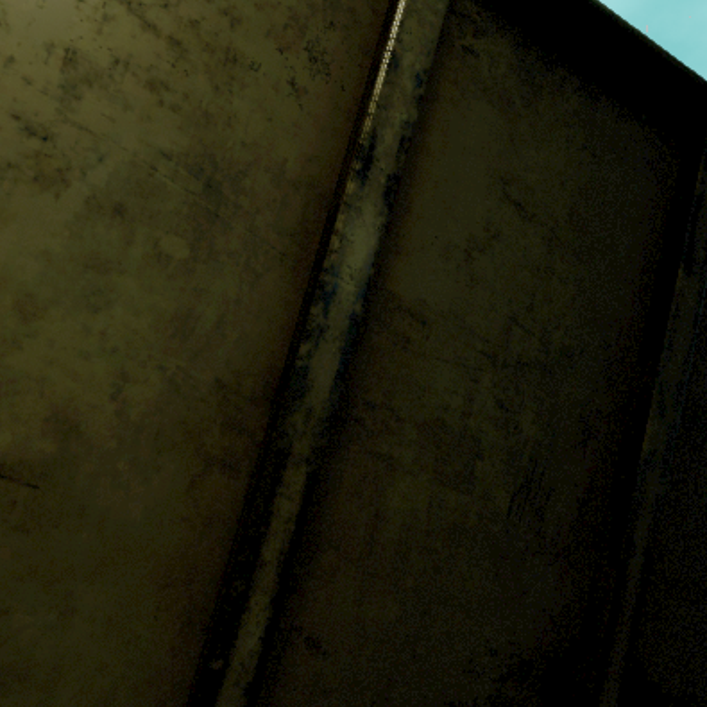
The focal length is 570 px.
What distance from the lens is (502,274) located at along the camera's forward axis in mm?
1745

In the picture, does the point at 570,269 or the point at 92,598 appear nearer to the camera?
the point at 92,598

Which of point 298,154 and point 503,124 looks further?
point 503,124

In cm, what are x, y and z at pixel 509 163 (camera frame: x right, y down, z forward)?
(45, -55, 179)

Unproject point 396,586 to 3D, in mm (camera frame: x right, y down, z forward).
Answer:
(113, 624, 1500)

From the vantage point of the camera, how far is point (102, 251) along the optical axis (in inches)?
49.3

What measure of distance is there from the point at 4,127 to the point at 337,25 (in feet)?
2.86

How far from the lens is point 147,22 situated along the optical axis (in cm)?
135

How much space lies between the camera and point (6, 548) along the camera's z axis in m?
1.10

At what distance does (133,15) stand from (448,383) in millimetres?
1188

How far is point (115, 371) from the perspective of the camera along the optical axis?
1.24 metres

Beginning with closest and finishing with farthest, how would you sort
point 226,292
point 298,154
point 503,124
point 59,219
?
point 59,219
point 226,292
point 298,154
point 503,124

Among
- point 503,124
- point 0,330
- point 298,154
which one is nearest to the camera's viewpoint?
point 0,330

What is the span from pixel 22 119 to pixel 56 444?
2.29ft

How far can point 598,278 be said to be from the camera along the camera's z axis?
1.92 metres

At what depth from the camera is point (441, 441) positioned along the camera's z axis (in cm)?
160

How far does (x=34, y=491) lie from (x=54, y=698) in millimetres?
447

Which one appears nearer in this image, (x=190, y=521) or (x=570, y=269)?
(x=190, y=521)

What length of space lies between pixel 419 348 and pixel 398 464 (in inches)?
12.7

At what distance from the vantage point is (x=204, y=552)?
129 cm

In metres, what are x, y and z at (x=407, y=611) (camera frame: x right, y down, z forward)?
(0.14, 0.70, 1.51)

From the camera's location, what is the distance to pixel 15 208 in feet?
3.87

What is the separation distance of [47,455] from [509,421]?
1236mm
